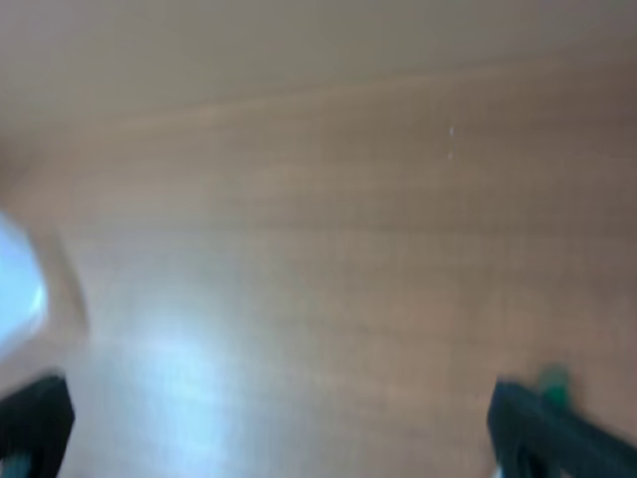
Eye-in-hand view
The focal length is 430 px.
Q: Estimate the camera's range to point column 165, row 437. (in centimeters) Round it. Leave out the unit.
A: 35
Q: Estimate the camera's range to point column 5, row 353. (in centimeters) Round it. Leave out the unit.
A: 46
Q: Estimate the camera's range to point column 279, row 397. (in centimeters) Round it. Leave out the unit.
A: 35
Q: Estimate the camera's range to point column 482, row 457. (in centimeters) Round it. Leave out the unit.
A: 29
Q: Estimate the camera's range to point column 242, row 120. (in centimeters) Round it. Leave out the unit.
A: 62
Q: Estimate the camera's range to point column 133, row 282. (in centimeters) Round it. Leave out the unit.
A: 48
